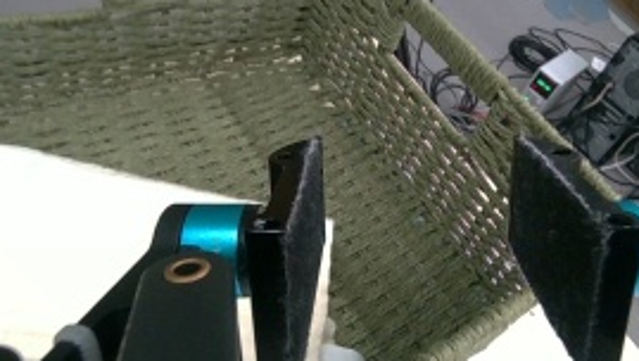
Prompt: How far is the basket wall at pixel [433, 172] from me, looking through this camera?
Response: Looks like 32 cm.

Prompt: distance camera the surface at [552, 269]
Response: About 9 cm.

Prompt: Checking: how far is the surface at [507, 98] from my camera right now?
Response: About 25 cm from the camera.

Prompt: Range to the surface at [443, 91]?
Response: 141 cm.

Prompt: Quick one: depth of the surface at [355, 288]?
Response: Roughly 29 cm from the viewpoint.

